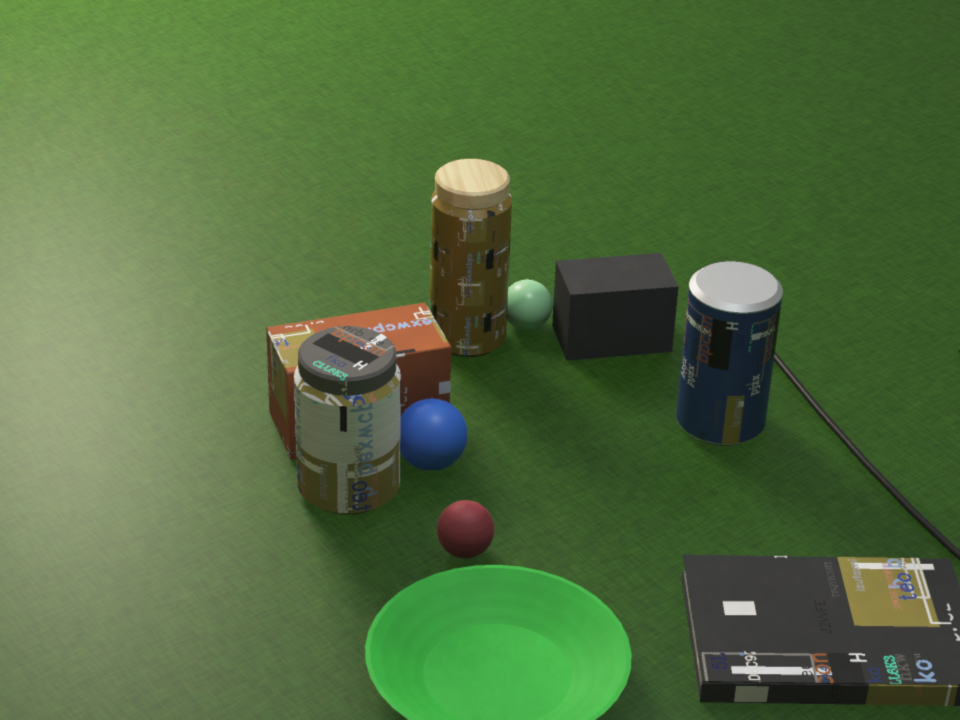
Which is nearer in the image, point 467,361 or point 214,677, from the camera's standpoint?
point 214,677

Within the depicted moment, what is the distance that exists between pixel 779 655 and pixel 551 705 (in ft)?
0.48

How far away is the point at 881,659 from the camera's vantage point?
1.23 metres

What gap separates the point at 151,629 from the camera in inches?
49.69

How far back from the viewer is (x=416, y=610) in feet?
4.14

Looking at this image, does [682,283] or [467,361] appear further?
[682,283]

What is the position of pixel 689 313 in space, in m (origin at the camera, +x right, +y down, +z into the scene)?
(0.149, -0.033, 1.407)

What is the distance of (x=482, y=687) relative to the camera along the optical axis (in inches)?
48.06

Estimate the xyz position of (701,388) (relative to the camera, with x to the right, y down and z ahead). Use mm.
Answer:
(159, 20, 1421)

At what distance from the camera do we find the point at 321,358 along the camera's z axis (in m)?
1.32

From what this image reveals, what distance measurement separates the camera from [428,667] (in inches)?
48.59

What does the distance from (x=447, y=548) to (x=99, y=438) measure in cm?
28.7

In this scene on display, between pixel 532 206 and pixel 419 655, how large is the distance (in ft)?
1.95

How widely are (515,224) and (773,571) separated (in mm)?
506

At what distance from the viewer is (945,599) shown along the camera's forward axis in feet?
4.21

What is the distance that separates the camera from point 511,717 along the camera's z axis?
1.20m

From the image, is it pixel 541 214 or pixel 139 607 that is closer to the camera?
pixel 139 607

